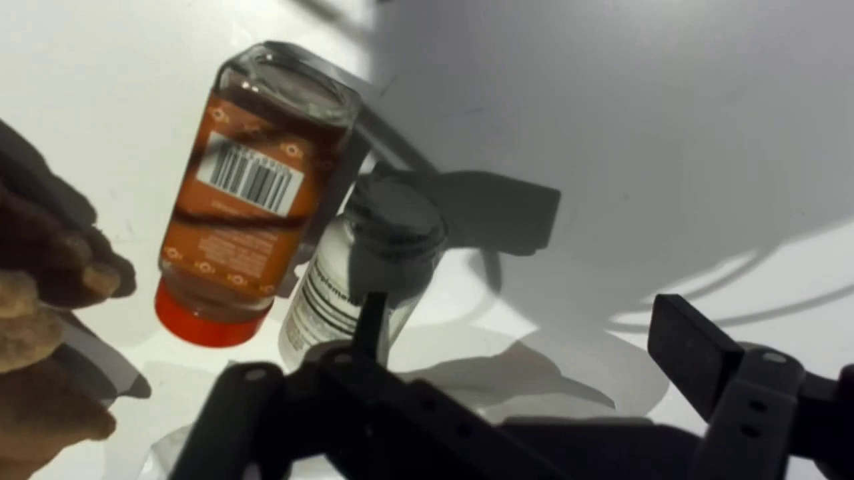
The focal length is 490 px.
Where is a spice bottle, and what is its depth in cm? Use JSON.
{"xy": [280, 111], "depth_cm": 14.6}
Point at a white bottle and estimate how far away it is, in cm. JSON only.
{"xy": [381, 245], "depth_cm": 16.8}
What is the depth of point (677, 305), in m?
0.144
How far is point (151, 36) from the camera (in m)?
0.171
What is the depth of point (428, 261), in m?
0.180
